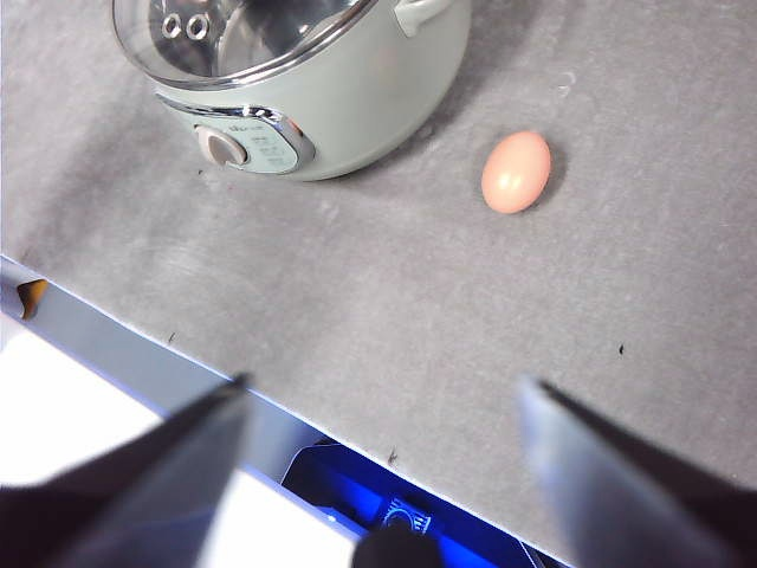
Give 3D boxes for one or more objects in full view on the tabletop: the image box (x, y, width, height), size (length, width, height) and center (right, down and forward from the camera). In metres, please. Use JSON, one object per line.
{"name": "brown egg", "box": [481, 131, 70, 82], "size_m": [0.052, 0.043, 0.034], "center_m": [0.097, -0.074, 0.372]}

